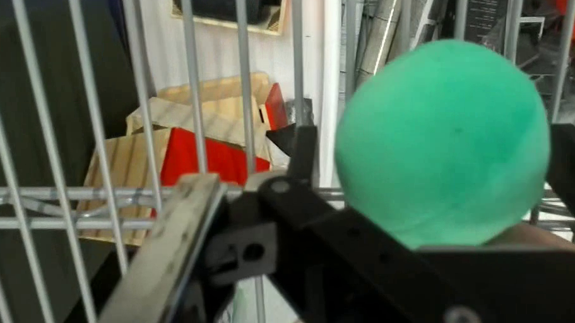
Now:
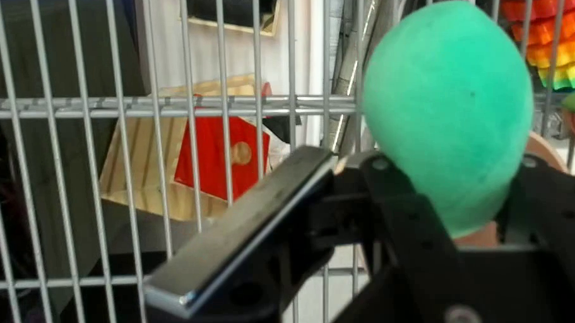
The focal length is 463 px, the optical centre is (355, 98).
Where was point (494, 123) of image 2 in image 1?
moved
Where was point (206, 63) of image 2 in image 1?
[207, 61]
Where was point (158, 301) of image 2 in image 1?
on the gripper
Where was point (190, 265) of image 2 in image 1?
on the gripper
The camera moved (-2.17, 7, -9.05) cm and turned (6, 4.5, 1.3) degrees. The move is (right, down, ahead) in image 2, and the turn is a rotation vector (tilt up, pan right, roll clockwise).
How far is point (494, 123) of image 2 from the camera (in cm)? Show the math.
In image 1: it moved, so can't triangulate
Depth by eye ≈ 12.8 cm
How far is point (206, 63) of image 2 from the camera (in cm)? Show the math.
In image 1: (207, 61)
Lens distortion: small
Corrected for the turn = (207, 61) rotated by (-6, -4.5, -1.3) degrees = (166, 113)
Parallax in y = 113 - 63 = 50 px
Pixels from centre = 113 - 98 = 15 px
Depth = (focal length × move down - pixels from centre × move ahead) / parallax = (463 × 7 - 15 × (-9.05)) / 50 = (3241 - (-135.75)) / 50 = 3376.75 / 50 = 67.5 cm
